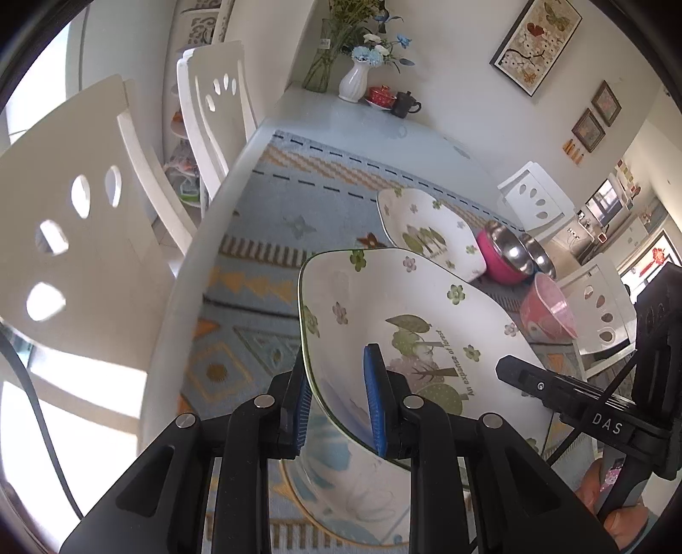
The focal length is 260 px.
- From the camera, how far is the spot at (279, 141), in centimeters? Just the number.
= 42.2
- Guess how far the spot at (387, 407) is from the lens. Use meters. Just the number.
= 0.075
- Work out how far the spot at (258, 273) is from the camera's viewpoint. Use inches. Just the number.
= 10.2
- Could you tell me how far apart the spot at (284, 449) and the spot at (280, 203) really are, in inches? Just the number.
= 12.4
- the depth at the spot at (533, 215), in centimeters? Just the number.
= 81.4
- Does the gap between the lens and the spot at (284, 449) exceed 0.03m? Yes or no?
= yes
